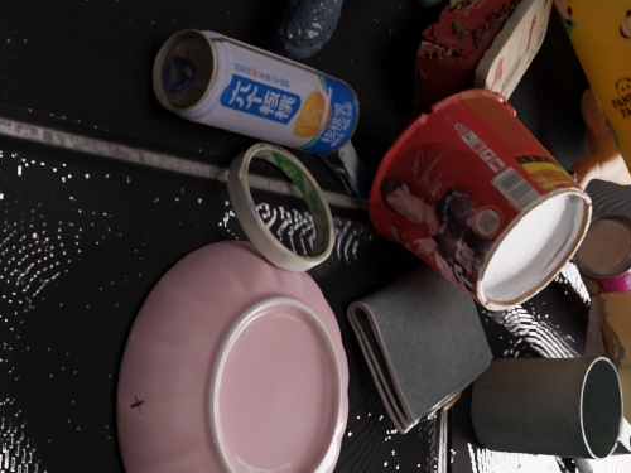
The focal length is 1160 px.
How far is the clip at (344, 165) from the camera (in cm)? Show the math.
Endpoints: (336, 149), (361, 197)
Actual size ≈ 3.8 cm
Size in pixels = sqrt((361 - 336)^2 + (197 - 149)^2) = 54 px
Distance = focal length * actual size / size in pixels = 1160 * 3.8 / 54 = 81.6 cm
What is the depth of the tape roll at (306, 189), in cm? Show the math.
Endpoints: (246, 149), (315, 267)
Actual size ≈ 8.7 cm
Size in pixels = sqrt((315 - 246)^2 + (267 - 149)^2) = 137 px
Distance = focal length * actual size / size in pixels = 1160 * 8.7 / 137 = 73.7 cm
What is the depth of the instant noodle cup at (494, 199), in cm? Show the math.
Endpoints: (405, 130), (557, 274)
Actual size ≈ 15.1 cm
Size in pixels = sqrt((557 - 405)^2 + (274 - 130)^2) = 209 px
Distance = focal length * actual size / size in pixels = 1160 * 15.1 / 209 = 83.8 cm
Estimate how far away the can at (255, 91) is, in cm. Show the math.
Endpoints: (153, 60), (358, 121)
Actual size ≈ 13.2 cm
Size in pixels = sqrt((358 - 153)^2 + (121 - 60)^2) = 214 px
Distance = focal length * actual size / size in pixels = 1160 * 13.2 / 214 = 71.6 cm
